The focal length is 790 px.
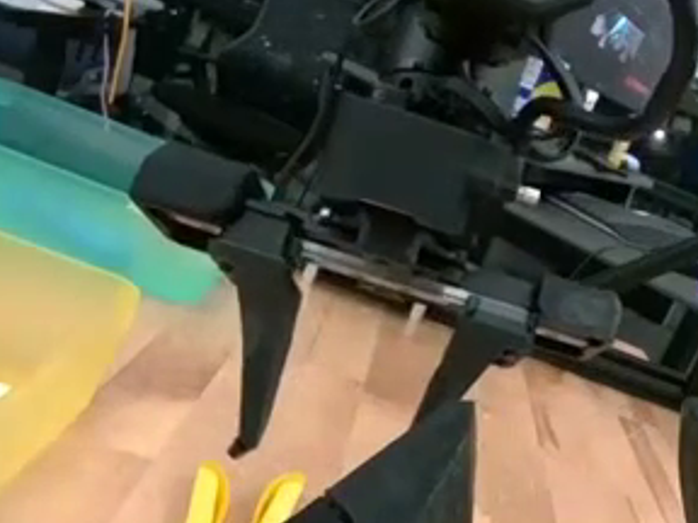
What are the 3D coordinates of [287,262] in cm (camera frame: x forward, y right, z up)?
(29.8, -2.1, -0.1)

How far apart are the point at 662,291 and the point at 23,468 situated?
86.3cm

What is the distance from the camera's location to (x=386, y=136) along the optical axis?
254 mm

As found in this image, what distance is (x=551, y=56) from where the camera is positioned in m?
0.279

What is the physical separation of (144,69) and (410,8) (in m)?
3.137

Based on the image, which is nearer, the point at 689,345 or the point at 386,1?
the point at 386,1

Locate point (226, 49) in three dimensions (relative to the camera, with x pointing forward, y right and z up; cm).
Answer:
(323.2, -45.0, 81.7)

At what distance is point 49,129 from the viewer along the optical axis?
0.754 metres

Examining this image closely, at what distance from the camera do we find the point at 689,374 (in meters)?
0.763

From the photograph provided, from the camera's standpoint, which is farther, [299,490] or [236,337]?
[236,337]

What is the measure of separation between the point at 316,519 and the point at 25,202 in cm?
56.5

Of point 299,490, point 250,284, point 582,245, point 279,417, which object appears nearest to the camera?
point 250,284

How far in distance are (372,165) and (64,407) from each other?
229 millimetres

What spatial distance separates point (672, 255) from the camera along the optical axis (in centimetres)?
71.7

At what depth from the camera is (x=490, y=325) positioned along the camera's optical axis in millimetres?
287

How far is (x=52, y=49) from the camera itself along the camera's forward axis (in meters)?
2.121

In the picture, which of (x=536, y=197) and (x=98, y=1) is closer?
(x=536, y=197)

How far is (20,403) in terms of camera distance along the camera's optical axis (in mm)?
339

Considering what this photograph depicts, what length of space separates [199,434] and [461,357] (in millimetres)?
213

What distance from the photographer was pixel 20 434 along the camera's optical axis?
1.178 feet

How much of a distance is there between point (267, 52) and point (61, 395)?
2924 mm

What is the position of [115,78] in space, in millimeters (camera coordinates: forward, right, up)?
(2516, -666, 534)

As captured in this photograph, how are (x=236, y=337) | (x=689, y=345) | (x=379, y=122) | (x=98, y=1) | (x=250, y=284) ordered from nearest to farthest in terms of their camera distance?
(x=379, y=122)
(x=250, y=284)
(x=236, y=337)
(x=689, y=345)
(x=98, y=1)
